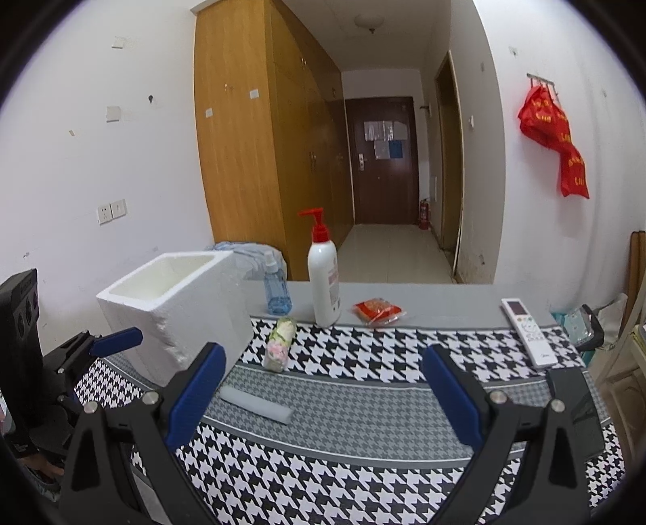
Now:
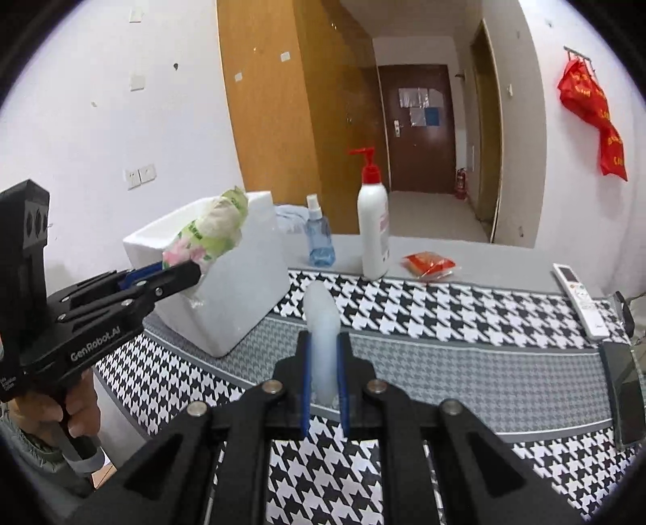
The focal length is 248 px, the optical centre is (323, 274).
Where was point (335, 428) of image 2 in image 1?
[291, 458]
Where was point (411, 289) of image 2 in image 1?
[359, 335]
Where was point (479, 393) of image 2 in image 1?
[418, 427]
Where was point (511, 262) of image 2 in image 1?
[459, 301]
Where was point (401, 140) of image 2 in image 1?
[365, 174]
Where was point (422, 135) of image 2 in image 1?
[386, 168]
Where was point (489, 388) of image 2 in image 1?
[428, 422]
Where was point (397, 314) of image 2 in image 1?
[345, 359]
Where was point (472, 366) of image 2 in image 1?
[412, 403]
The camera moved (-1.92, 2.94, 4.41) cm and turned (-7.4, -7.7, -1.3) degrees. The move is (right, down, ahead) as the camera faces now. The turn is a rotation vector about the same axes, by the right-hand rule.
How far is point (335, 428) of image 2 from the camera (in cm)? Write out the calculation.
In image 1: (291, 458)
Lens distortion: too large to triangulate
Estimated depth ≈ 19.4 cm
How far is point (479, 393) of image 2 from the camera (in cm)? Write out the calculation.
In image 1: (418, 427)
Lens distortion: too large to triangulate
Estimated depth ≈ 18.9 cm
